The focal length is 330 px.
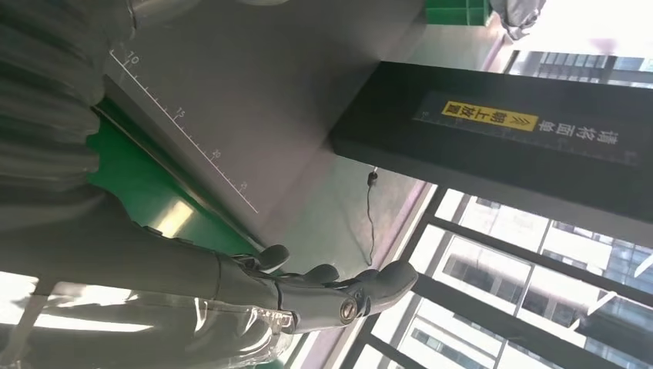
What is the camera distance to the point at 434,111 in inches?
14.97

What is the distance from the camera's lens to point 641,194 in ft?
0.846

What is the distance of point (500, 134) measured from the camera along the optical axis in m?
0.333

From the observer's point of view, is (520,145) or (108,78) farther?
(520,145)

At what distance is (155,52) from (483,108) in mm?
317

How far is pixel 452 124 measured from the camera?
36.0 centimetres

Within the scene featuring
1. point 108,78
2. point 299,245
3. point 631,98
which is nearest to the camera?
point 108,78

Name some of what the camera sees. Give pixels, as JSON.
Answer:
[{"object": "flat black scanner plate", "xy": [230, 84]}]

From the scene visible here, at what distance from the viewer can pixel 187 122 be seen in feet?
0.866

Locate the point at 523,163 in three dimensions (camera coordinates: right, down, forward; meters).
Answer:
(0.185, -0.024, 0.308)

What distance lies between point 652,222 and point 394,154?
0.718ft

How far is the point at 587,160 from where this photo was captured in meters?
0.287

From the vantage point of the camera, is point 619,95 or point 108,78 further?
point 619,95

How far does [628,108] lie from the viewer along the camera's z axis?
29.8 cm

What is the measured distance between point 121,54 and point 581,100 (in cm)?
39.8

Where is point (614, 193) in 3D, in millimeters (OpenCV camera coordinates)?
(234, 4, 265)

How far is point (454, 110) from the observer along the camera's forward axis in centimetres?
37.0

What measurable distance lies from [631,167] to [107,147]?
431 millimetres
